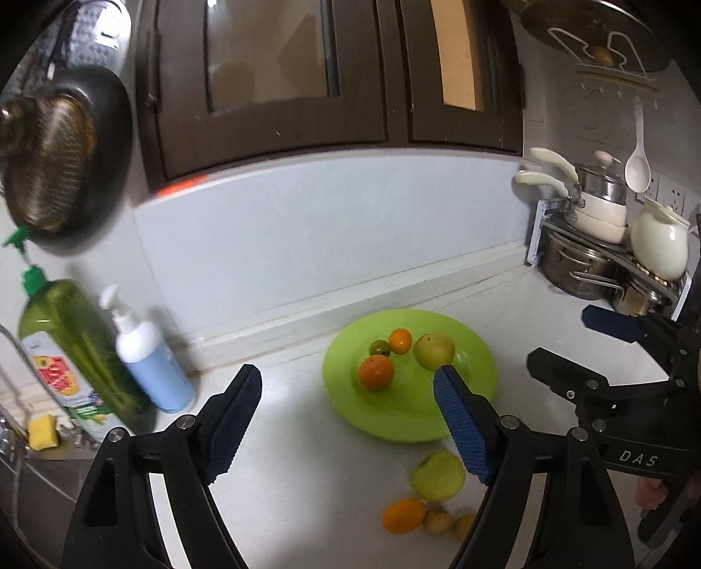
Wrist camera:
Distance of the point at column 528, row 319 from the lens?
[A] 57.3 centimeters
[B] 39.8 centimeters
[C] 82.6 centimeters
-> B
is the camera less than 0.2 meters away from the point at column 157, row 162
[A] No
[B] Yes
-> A
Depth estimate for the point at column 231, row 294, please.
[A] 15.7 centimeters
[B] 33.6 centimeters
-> B
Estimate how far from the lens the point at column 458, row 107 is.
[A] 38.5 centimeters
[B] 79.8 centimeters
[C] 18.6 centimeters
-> A
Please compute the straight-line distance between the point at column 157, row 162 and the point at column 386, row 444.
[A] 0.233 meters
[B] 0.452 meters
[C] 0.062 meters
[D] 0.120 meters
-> B
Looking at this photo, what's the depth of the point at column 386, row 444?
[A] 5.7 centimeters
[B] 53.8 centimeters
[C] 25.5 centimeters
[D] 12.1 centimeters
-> C
